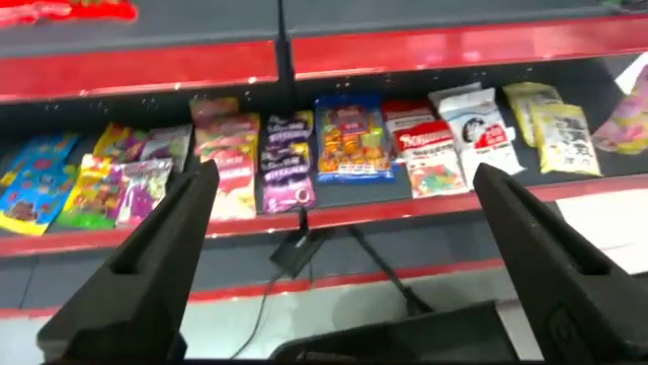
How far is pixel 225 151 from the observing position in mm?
694

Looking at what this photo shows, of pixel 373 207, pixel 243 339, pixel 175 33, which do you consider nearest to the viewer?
pixel 175 33

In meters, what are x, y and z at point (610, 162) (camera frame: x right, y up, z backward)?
(0.631, 0.061, -0.720)

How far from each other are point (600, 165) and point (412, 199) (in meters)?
0.432

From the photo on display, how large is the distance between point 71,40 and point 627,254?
1528 mm

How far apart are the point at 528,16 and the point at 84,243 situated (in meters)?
0.870

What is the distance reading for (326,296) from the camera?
1034 mm

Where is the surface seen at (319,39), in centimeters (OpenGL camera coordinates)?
(-0.3, 15.0, -32.6)

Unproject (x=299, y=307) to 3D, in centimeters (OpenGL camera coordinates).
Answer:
(-7.1, -36.2, -102.3)

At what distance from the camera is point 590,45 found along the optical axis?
354 mm

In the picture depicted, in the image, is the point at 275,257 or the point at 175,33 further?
the point at 275,257

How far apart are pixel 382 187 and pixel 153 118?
57.6 centimetres

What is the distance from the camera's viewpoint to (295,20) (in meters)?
0.336

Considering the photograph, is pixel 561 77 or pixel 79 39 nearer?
pixel 79 39

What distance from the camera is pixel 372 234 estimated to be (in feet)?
3.407

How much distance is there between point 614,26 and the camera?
0.343m

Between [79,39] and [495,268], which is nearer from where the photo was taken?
[79,39]

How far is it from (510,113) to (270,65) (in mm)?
675

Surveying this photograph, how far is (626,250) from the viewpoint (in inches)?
43.41

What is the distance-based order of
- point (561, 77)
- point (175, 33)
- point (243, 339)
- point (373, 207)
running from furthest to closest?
point (243, 339)
point (561, 77)
point (373, 207)
point (175, 33)

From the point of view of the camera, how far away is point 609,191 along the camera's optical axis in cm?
72.6

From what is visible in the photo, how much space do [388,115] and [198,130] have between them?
431 mm

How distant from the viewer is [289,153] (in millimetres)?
715
